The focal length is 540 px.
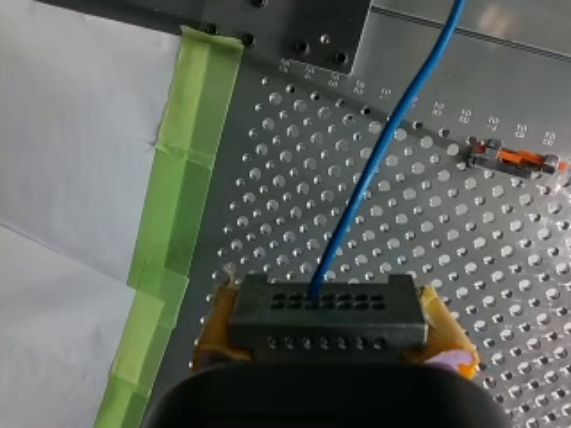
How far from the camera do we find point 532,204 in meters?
0.379

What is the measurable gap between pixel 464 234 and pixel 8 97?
1.292 ft

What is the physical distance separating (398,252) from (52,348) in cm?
32.1

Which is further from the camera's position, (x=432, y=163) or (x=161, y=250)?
(x=161, y=250)

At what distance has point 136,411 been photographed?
0.475m

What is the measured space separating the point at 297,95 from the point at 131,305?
0.226m

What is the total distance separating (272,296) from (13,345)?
1.532 ft

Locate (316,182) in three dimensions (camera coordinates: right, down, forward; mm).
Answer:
(24, -24, 416)

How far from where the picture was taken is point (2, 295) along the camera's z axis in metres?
0.503

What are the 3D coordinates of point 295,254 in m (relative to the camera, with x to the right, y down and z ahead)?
(0.008, 0.032, 0.425)

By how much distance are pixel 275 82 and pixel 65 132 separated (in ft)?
0.610

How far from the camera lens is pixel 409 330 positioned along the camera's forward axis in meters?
0.111

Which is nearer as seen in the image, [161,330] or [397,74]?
[397,74]

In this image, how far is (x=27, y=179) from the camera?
480mm

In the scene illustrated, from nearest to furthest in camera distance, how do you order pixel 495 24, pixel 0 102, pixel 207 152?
pixel 495 24 < pixel 207 152 < pixel 0 102

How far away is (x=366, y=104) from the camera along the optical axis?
400 mm

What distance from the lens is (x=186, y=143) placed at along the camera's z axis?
437mm

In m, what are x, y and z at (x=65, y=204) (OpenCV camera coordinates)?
(-0.187, -0.008, 0.472)

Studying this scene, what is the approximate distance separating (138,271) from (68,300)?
0.245 feet

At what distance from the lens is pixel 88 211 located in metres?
0.467

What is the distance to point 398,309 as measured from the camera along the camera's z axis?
11.6 cm

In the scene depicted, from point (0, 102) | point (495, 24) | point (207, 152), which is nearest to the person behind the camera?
point (495, 24)

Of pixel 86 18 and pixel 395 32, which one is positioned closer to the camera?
pixel 395 32
